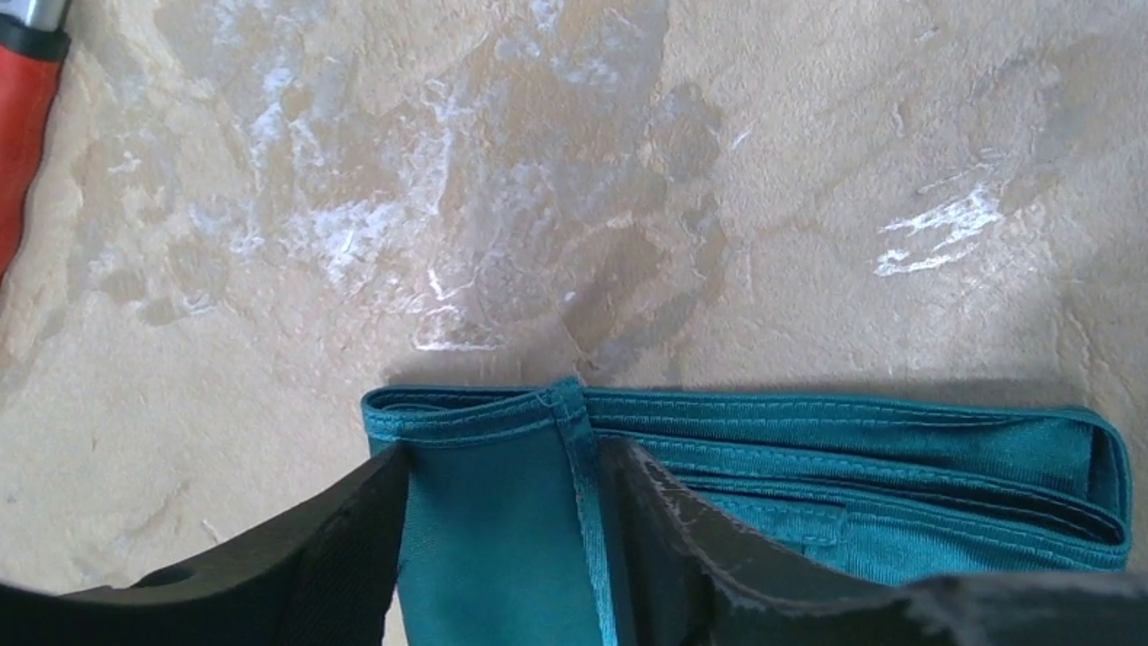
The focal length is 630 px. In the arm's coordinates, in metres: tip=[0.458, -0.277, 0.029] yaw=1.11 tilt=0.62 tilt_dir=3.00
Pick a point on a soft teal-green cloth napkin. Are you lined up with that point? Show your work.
Soft teal-green cloth napkin: at (911, 491)
Going straight down, the gripper lands at: (513, 450)
Error right in the picture ≈ 0.089 m
Error up in the picture ≈ -0.004 m
Picture right, in the arm's axes = (cos(yaw), sin(yaw)) = (cos(1.11), sin(1.11)) = (0.445, 0.896)
Picture up, in the arm's axes = (-sin(yaw), cos(yaw)) = (-0.896, 0.445)
Move = error right × picture right + error up × picture up = 0.089 × (0.445, 0.896) + (-0.004) × (-0.896, 0.445) = (0.043, 0.078) m
Target = tip + move = (0.458, -0.277) + (0.043, 0.078) = (0.501, -0.199) m
Length of the move = √(0.043² + 0.078²) = 0.089 m
Lined up (within 0.02 m)? 0.089 ≥ 0.02, so no
